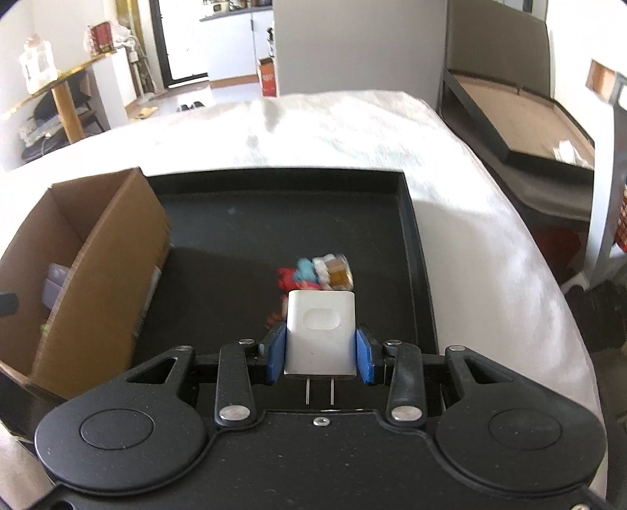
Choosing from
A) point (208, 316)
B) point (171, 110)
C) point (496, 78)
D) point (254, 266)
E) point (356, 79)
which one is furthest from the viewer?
point (171, 110)

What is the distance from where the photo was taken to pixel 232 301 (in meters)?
0.22

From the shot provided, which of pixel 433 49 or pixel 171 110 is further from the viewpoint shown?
pixel 171 110

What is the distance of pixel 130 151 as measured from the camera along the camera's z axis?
457 millimetres

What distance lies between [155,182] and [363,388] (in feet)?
1.03

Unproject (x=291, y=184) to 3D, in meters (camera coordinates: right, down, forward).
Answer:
(-0.031, -0.077, 0.298)

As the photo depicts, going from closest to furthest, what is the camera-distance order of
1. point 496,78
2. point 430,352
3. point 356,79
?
point 430,352 → point 496,78 → point 356,79

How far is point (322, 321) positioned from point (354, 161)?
287 millimetres

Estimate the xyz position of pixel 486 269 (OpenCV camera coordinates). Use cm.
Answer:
(14.8, 1.1, 23.2)

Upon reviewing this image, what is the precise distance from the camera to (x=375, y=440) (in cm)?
4.9

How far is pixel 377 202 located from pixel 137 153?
456 mm

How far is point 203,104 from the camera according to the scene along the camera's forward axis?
67.80 inches

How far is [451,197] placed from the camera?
0.30m

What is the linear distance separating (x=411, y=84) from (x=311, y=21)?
0.61m

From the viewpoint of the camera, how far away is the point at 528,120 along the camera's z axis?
47.5cm

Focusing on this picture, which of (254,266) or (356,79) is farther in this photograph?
(356,79)

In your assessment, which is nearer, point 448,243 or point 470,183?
point 448,243

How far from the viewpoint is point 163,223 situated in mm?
224

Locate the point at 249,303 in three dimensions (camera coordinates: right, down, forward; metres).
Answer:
(-0.056, 0.035, 0.220)

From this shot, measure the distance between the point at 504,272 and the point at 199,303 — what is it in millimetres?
264

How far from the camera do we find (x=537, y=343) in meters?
0.18

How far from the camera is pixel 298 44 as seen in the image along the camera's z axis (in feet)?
3.67

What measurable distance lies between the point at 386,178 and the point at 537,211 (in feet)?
0.82
